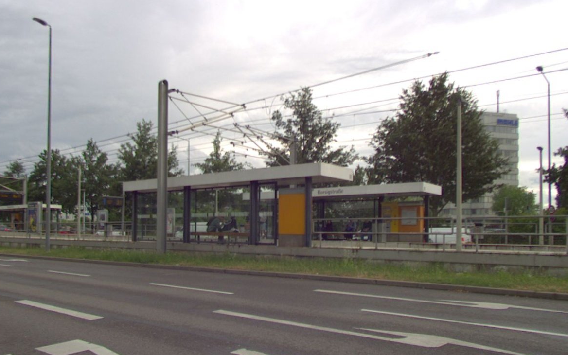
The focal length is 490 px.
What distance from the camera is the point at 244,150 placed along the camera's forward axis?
27220 mm

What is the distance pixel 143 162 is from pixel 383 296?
49726 mm

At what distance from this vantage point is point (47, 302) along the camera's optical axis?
9.14 metres

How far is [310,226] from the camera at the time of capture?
1603 centimetres

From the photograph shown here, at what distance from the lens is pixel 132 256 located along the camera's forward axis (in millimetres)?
18121

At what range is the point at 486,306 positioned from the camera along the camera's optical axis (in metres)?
8.61

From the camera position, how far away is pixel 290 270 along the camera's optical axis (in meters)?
13.7

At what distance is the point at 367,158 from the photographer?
38674mm

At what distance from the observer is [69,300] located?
9.35 m

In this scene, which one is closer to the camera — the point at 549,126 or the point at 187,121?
the point at 187,121

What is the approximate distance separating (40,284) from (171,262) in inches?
204

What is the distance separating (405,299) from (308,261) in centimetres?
566

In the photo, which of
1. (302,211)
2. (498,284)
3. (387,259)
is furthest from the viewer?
(302,211)

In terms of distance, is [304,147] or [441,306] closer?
[441,306]

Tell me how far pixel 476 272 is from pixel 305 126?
34.7 meters

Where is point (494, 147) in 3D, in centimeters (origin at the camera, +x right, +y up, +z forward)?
(1469, 199, 3575)

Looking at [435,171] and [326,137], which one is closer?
[435,171]

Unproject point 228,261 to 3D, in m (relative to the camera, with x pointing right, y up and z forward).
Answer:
(-1.86, -2.75, 16.05)

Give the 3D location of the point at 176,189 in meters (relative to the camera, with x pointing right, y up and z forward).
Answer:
(-4.65, -0.52, 20.63)

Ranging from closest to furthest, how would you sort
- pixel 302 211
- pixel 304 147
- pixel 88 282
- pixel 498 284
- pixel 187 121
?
pixel 498 284, pixel 88 282, pixel 302 211, pixel 187 121, pixel 304 147

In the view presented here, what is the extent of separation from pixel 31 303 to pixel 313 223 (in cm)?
925

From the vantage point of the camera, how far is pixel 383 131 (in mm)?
37963

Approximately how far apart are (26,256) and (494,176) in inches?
1216
